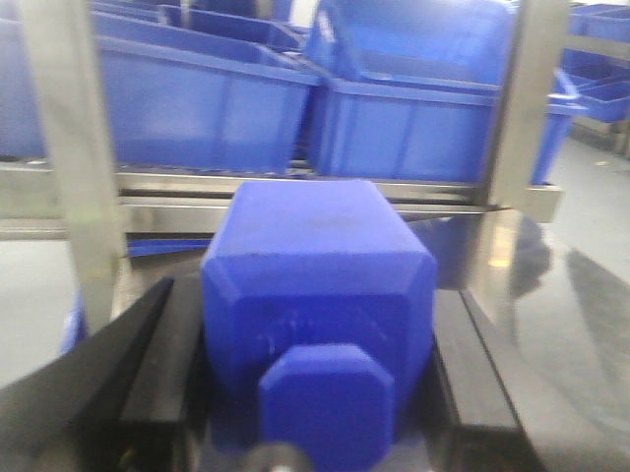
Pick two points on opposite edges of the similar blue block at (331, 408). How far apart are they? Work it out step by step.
Real size ≈ 2.2 cm
Edge pixels: (260, 408), (394, 408)
Size in pixels = 394 - 260 = 134 px
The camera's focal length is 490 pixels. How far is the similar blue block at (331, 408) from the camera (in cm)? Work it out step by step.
Depth = focal length × real size / size in pixels = 490 × 2.2 / 134 = 8.0 cm
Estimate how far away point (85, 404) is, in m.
0.067
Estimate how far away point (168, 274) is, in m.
0.595
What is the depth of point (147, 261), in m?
0.629
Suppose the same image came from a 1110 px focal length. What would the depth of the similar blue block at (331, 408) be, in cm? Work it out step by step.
Depth = focal length × real size / size in pixels = 1110 × 2.2 / 134 = 18.2 cm
